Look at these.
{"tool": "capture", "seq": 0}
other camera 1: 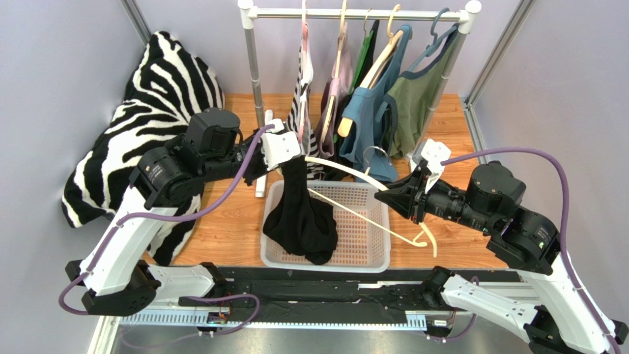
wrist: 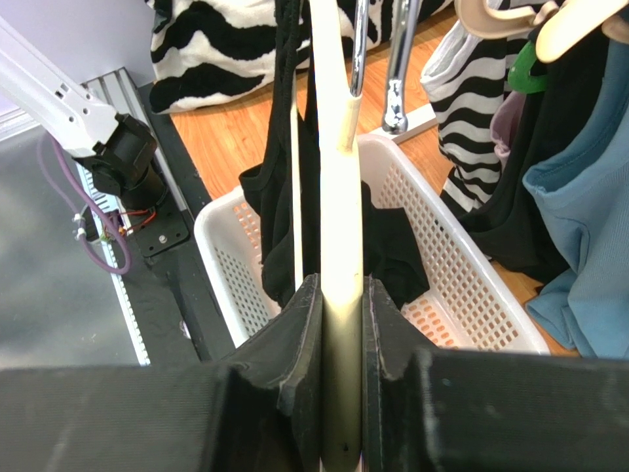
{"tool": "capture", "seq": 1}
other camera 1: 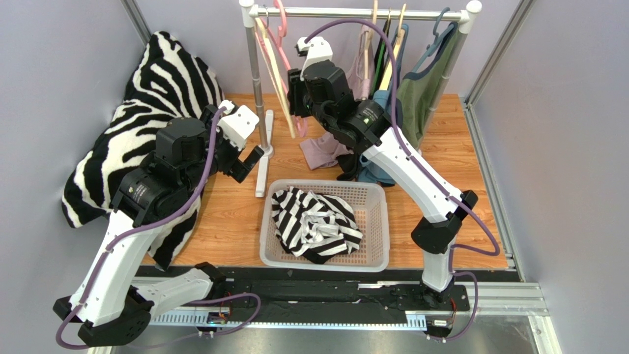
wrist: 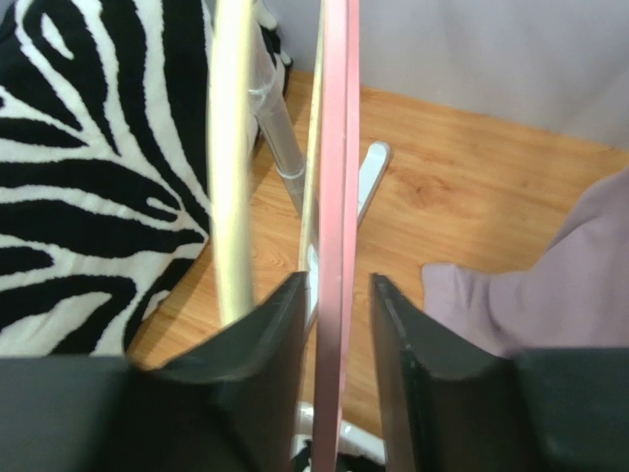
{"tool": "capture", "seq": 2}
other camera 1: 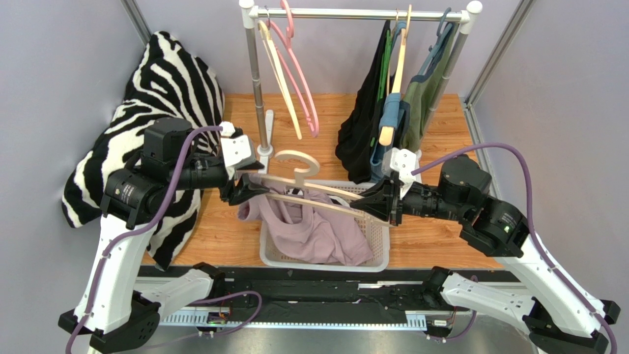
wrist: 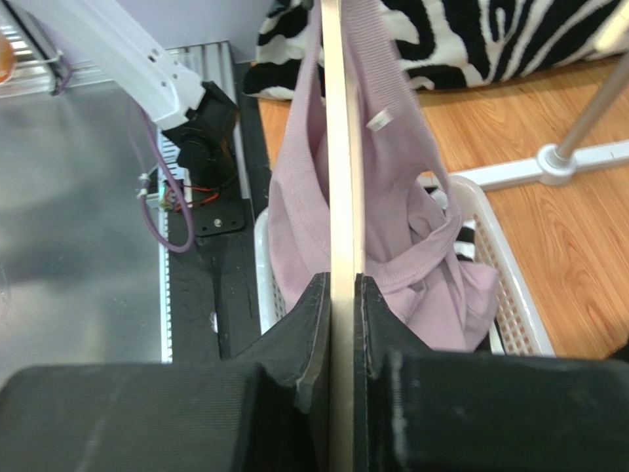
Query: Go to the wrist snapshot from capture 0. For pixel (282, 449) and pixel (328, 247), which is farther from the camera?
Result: Pixel (328, 247).
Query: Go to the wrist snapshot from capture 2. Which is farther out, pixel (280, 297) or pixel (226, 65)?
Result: Pixel (226, 65).
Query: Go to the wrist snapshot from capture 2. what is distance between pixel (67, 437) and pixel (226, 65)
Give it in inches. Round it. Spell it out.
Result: Thirty-two inches.
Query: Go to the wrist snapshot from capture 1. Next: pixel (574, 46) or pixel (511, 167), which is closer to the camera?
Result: Pixel (574, 46).
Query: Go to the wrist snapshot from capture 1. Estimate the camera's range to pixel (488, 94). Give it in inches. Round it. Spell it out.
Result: Twenty-three inches.
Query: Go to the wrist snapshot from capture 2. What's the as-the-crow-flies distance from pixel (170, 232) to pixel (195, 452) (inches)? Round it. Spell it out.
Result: Twenty-three inches.
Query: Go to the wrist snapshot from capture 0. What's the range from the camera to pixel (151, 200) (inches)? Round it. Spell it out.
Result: Twenty-four inches.
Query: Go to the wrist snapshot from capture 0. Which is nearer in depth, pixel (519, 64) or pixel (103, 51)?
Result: Pixel (519, 64).
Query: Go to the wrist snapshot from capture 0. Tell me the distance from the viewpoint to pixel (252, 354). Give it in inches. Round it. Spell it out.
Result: Three inches.
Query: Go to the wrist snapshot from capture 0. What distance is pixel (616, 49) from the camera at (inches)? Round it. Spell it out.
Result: Nine inches.
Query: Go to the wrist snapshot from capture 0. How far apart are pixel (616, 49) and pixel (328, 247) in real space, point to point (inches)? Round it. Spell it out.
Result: Nine inches.
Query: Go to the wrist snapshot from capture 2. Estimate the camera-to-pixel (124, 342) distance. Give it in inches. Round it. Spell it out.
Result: Twenty-one inches.
